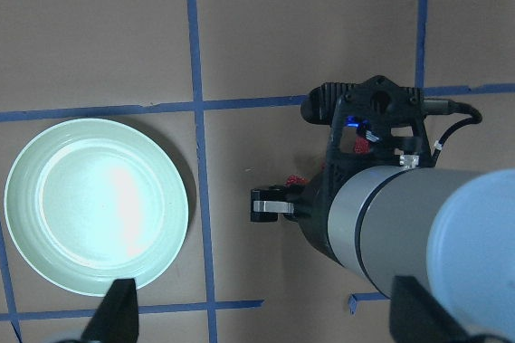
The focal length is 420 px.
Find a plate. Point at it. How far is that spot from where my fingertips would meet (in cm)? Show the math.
Where the fingertips would meet: at (262, 289), depth ≈ 15.9 cm
Plate: at (95, 197), depth ≈ 47.5 cm
Forward = object depth − fingertip depth = 47.5 − 15.9 = 31.6 cm
Right of the fingertips ≈ -16.5 cm
Down from the fingertips ≈ -2.6 cm
Straight-line distance = √(forward² + right² + down²) = √(31.6² + (-16.5)² + (-2.6)²) = 35.7 cm
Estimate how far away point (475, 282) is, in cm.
15.1
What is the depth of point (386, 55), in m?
0.45
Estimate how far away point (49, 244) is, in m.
0.48
